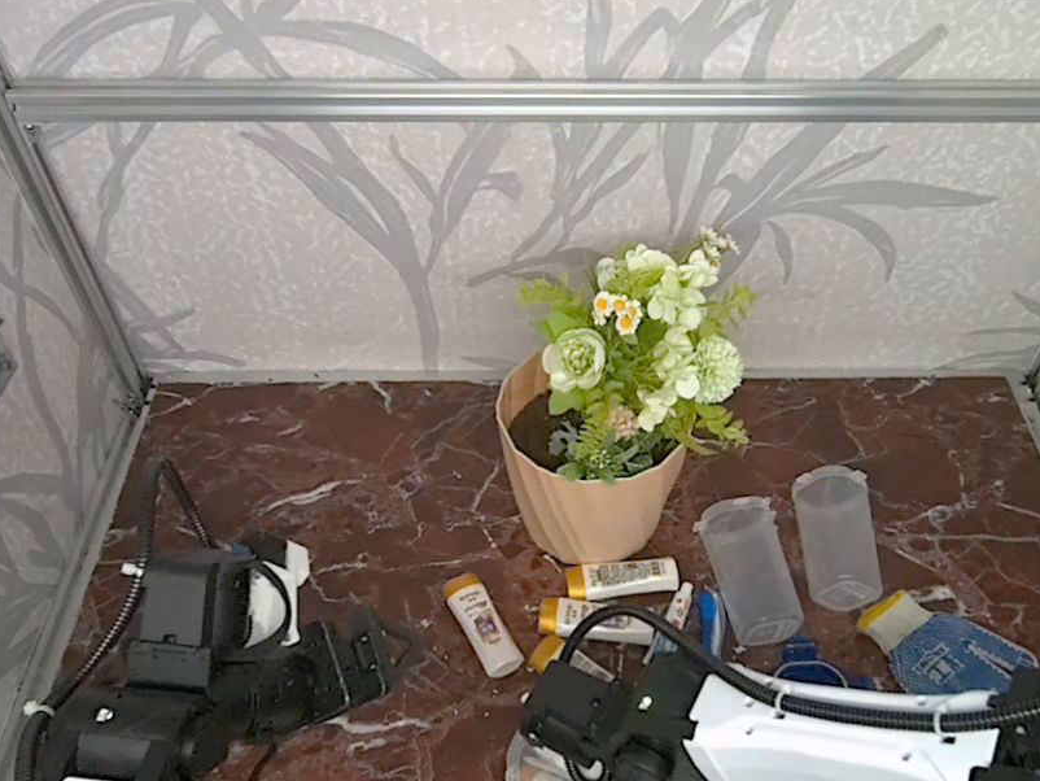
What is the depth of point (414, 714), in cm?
94.2
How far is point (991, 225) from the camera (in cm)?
110.5
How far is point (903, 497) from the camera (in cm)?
111.5
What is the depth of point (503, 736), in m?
0.928
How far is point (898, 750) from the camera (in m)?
0.504
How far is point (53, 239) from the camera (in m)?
1.059
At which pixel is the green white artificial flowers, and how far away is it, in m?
(652, 358), 0.861 m
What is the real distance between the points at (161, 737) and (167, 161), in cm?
72.8
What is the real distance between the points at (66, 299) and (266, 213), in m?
0.264
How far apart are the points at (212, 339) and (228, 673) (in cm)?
71.8
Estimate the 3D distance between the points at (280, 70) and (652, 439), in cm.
52.2
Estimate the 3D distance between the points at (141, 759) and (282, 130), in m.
0.720
